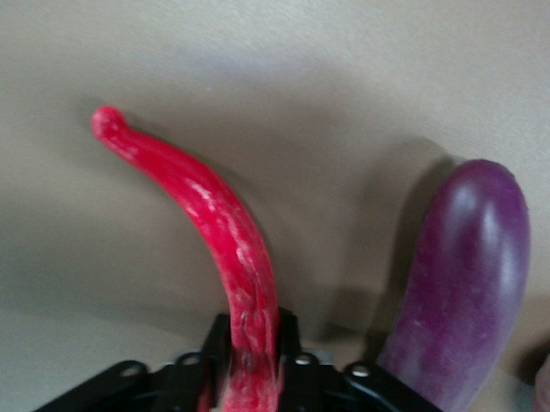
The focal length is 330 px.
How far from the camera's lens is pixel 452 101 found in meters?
0.120

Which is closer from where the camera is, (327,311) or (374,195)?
(374,195)

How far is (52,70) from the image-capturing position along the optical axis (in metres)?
0.110

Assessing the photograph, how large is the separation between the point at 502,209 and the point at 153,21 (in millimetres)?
127

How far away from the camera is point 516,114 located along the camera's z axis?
12.3 centimetres

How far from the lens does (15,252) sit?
5.32 inches

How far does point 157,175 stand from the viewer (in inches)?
4.62

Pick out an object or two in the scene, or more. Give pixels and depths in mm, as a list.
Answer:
- eggplant [464,283]: 114 mm
- chili [216,223]: 121 mm

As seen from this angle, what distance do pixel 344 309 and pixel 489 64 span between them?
0.114 m

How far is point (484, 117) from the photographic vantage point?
12.3 centimetres

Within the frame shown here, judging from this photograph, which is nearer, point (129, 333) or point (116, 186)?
point (116, 186)

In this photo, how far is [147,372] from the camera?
111 millimetres

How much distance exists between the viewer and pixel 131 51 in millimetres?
108

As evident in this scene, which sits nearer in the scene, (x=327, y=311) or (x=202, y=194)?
(x=202, y=194)

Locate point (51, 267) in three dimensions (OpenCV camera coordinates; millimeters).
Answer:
(-95, 24, 139)

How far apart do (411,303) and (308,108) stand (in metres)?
0.084

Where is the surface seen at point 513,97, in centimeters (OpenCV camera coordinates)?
(8.6, -4.1, 12.0)
